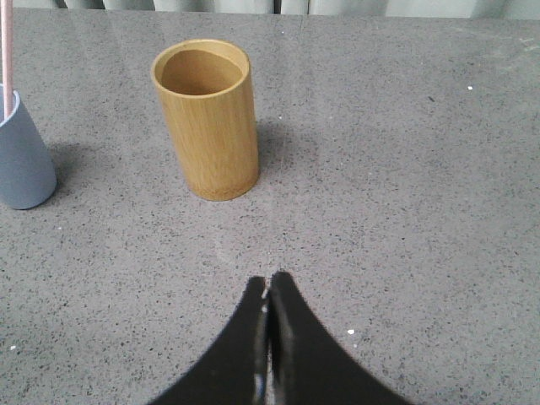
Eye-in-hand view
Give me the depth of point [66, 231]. Along the camera's viewing axis, point [66, 231] is 15.6 in out.
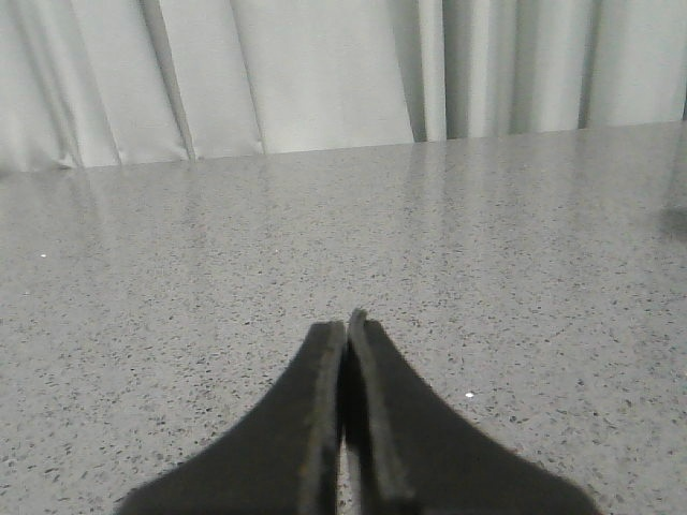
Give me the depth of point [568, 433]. Along the camera's viewing axis, point [568, 433] is 8.2 in out.
